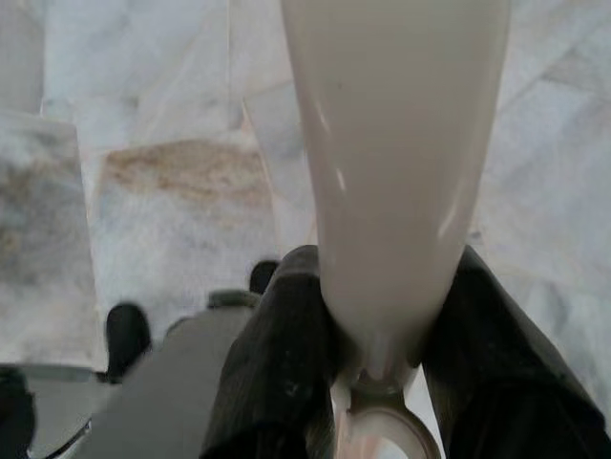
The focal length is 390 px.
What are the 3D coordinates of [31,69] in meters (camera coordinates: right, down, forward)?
(-0.466, -0.262, 0.651)

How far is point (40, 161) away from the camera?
653 millimetres

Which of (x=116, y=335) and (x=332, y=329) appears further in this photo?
(x=116, y=335)

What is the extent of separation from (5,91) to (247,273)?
51.1 cm

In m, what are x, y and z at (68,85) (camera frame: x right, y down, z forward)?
(-0.405, -0.236, 0.652)

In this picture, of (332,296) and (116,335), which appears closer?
(332,296)

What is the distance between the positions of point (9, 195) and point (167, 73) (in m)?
0.34

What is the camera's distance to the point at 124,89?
25.71 inches

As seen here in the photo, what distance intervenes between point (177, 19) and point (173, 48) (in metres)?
0.05

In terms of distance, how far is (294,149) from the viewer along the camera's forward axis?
659 millimetres

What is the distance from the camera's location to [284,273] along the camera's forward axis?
0.07 m

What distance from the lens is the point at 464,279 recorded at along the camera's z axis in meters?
0.07

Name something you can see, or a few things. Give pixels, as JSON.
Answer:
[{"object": "smooth cream handle", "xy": [397, 163]}]

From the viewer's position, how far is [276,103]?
0.66 meters

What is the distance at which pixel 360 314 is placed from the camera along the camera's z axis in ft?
0.21

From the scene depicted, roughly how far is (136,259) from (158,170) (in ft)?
0.51

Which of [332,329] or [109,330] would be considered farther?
[109,330]

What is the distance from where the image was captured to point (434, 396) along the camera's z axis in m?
0.07
